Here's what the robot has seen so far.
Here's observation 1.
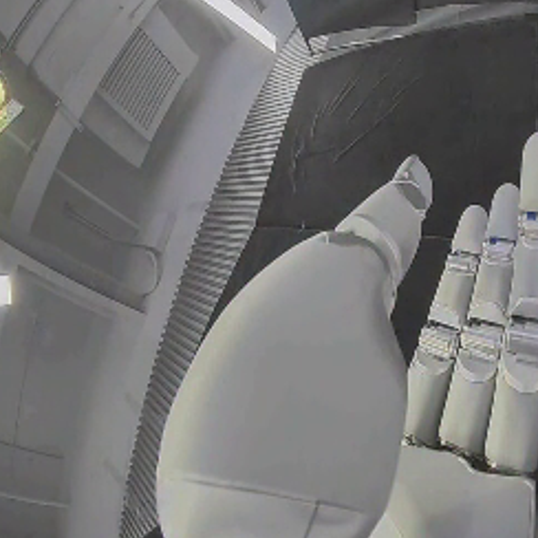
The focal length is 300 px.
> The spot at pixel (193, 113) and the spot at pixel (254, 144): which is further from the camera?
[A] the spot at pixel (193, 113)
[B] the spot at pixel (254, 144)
[A]
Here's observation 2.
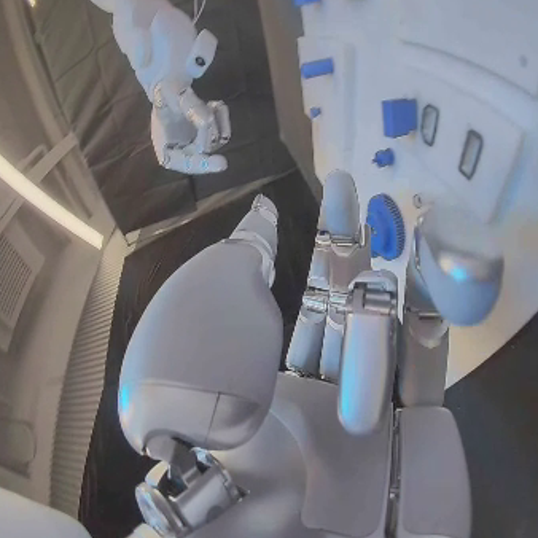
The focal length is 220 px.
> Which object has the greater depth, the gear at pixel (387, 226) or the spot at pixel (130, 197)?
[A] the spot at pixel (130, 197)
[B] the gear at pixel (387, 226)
[A]
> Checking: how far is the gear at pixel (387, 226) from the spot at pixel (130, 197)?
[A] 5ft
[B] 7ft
[A]
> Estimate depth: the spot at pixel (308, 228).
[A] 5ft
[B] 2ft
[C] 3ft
[C]
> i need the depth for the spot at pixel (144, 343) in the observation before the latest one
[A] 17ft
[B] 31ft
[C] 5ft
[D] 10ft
[C]
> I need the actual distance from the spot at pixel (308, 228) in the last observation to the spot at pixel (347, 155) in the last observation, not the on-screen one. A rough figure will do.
2ft
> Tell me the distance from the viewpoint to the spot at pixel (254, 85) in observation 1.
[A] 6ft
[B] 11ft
[A]
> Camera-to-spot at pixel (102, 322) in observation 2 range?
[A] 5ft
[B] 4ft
[B]
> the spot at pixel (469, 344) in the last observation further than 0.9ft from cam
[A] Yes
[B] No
[B]
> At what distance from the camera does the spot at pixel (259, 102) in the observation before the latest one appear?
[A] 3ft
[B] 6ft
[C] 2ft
[B]
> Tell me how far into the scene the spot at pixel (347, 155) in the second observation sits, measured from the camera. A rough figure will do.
1ft
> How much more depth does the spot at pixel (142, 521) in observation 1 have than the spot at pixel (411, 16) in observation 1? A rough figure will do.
1ft
